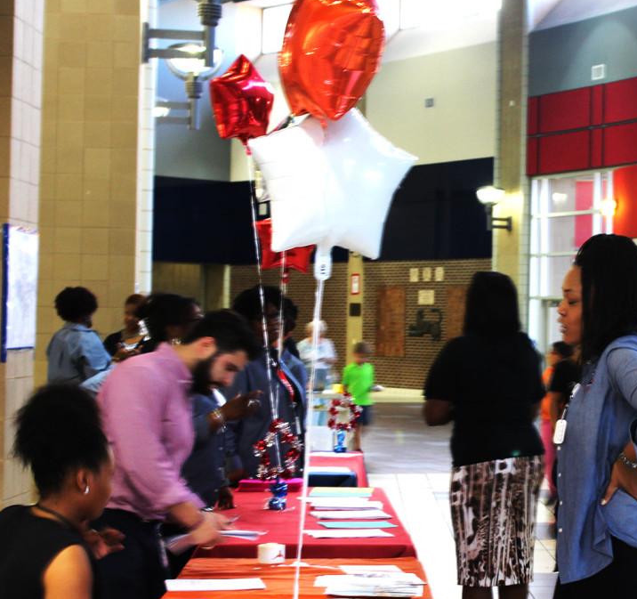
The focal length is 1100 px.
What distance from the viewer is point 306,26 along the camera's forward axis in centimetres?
343

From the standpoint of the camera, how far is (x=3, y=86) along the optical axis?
5.06 metres

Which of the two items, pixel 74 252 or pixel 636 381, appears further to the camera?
pixel 74 252

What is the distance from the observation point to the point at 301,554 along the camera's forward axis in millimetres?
3364

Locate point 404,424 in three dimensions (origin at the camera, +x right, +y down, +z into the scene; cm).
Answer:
(127, 186, 1614)

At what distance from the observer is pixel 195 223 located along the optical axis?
23.6 metres

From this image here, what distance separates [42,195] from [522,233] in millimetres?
10666

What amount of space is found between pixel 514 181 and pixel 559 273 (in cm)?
173

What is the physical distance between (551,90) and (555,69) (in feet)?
1.05

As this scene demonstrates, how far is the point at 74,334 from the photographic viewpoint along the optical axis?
21.0ft

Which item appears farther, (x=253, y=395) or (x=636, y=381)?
(x=253, y=395)

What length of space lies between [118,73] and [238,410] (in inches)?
213

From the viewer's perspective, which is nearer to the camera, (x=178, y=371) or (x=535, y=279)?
(x=178, y=371)

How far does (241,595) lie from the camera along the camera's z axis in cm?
278

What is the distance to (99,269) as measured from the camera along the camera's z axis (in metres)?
8.64

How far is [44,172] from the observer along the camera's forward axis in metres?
8.68

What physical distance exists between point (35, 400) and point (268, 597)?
0.89 meters

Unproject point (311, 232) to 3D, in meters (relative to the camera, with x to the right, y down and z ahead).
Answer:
(-0.02, -0.19, 3.19)

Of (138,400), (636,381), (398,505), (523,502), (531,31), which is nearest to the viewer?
(636,381)

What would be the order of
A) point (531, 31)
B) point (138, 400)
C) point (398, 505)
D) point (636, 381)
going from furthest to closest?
point (531, 31)
point (398, 505)
point (138, 400)
point (636, 381)

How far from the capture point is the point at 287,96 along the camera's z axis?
3.47 m

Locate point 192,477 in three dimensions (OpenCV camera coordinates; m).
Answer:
(-0.44, 0.62, 3.81)

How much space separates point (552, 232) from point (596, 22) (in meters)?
3.35
